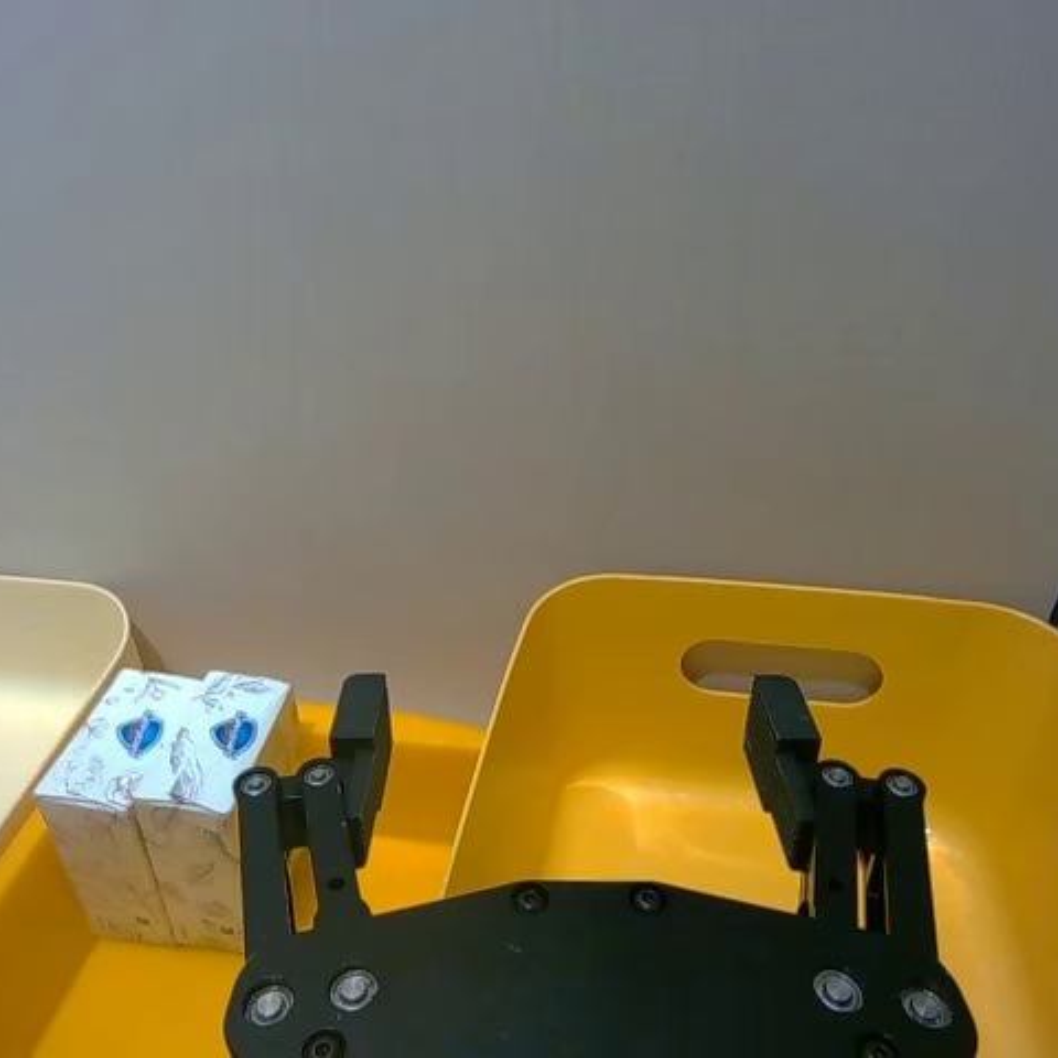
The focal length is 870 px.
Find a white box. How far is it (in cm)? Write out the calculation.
Position in the image: (241, 726)
Edges: (172, 924), (247, 677)
Apparent size = sqrt((247 - 172)^2 + (924 - 677)^2) = 258 px
True size: about 10.1 cm
Depth = focal length * true size / apparent size = 870 * 10.1 / 258 = 34.1 cm
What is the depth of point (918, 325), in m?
0.27
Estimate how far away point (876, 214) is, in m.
0.25
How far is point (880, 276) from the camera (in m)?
0.26
